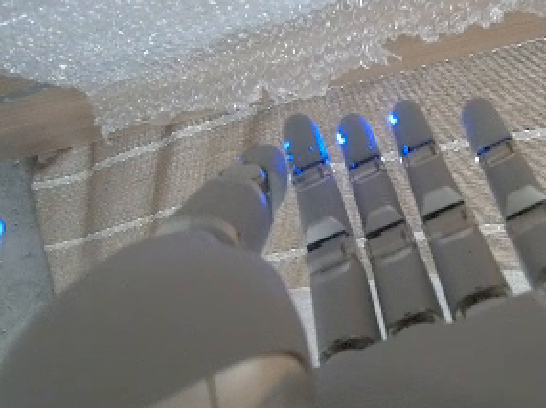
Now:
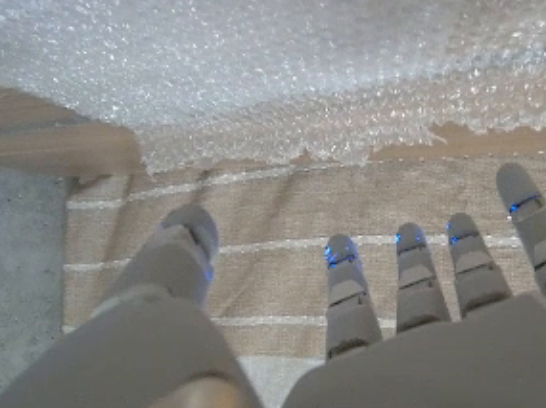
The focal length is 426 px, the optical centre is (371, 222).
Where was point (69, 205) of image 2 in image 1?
[35, 186]
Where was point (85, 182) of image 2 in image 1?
[45, 160]
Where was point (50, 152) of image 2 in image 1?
[3, 132]
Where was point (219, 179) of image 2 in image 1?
[183, 132]
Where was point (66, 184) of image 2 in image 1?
[25, 165]
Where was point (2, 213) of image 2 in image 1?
out of view
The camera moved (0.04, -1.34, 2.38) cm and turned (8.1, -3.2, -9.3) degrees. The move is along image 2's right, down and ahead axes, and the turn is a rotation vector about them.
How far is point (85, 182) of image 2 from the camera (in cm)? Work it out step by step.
In image 1: (45, 160)
Lens distortion: small, but non-square pixels can throw off triangulation
Estimated depth: about 81.6 cm
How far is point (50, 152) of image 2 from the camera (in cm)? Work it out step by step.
In image 1: (3, 132)
Lens distortion: small, but non-square pixels can throw off triangulation
Estimated depth: about 61.1 cm
